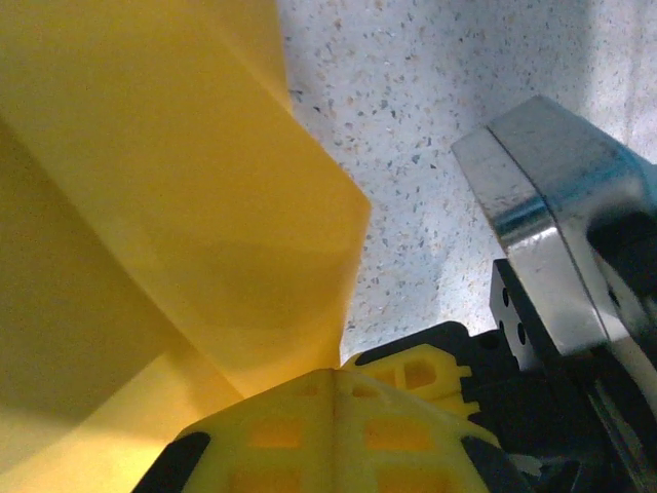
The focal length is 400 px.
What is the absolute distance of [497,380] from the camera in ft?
0.356

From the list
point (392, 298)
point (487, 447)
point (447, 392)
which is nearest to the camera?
point (487, 447)

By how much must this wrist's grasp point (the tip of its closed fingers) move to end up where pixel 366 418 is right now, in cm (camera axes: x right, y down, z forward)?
(0.5, -0.4, -2.4)

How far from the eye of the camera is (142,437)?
9.6cm

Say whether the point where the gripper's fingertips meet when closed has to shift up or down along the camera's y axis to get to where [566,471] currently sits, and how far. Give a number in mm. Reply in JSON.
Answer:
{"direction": "down", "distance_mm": 17}

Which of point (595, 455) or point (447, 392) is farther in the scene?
point (447, 392)

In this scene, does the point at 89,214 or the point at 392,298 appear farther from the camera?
the point at 392,298

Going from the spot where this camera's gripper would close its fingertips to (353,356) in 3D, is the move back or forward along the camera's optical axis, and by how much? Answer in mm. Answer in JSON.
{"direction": "forward", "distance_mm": 45}

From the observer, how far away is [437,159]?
157 mm

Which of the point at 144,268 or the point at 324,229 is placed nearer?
the point at 144,268

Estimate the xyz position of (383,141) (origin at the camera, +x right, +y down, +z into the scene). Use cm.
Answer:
(1.8, -3.5, 13.4)

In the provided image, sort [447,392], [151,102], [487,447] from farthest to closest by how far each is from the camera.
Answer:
1. [447,392]
2. [151,102]
3. [487,447]

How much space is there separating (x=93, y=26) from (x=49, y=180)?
0.094ft

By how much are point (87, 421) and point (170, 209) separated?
1.96 inches

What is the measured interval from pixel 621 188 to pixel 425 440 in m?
0.049

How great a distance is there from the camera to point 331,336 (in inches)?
5.27

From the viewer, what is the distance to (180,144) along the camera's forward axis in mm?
86

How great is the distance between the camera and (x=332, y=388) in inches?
3.12

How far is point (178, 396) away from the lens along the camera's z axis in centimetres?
10.0

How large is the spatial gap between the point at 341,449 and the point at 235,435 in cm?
1.7

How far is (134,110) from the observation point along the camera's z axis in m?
0.079

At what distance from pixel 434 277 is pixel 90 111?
0.465 ft

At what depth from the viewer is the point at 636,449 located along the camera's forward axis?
0.296 ft

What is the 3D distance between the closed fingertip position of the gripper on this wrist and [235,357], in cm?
3.2

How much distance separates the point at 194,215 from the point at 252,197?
1.6 centimetres

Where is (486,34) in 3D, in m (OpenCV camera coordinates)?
(0.064, -0.086, 0.161)

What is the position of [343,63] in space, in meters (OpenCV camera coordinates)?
(0.004, -0.053, 0.115)
